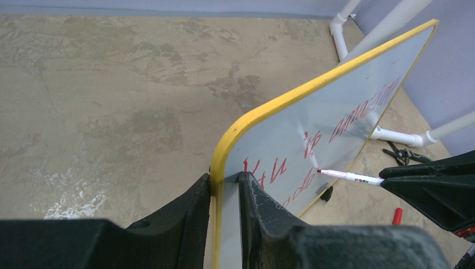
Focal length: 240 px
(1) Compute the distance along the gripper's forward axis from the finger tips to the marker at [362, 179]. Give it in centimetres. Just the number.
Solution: 6.7
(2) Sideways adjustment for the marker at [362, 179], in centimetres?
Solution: right: 14.9
